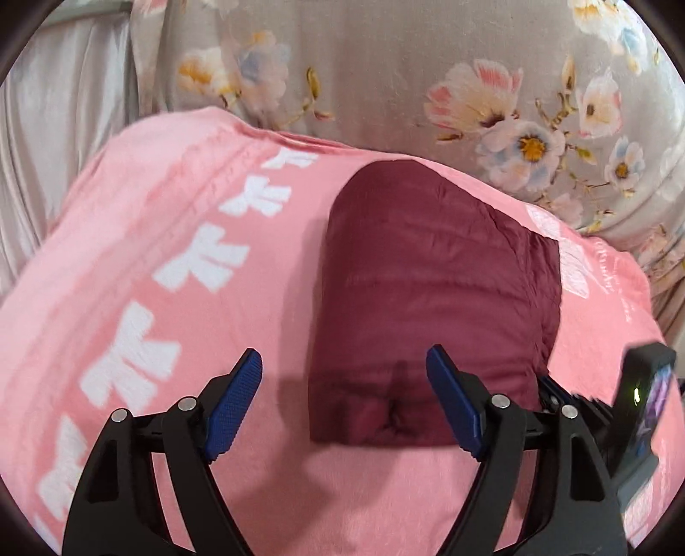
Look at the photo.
the surface at (323, 157) distance from the surface at (308, 201): 15.4 cm
the surface at (432, 277) distance from lens: 18.6 cm
the surface at (308, 201) z distance from camera: 38.8 cm
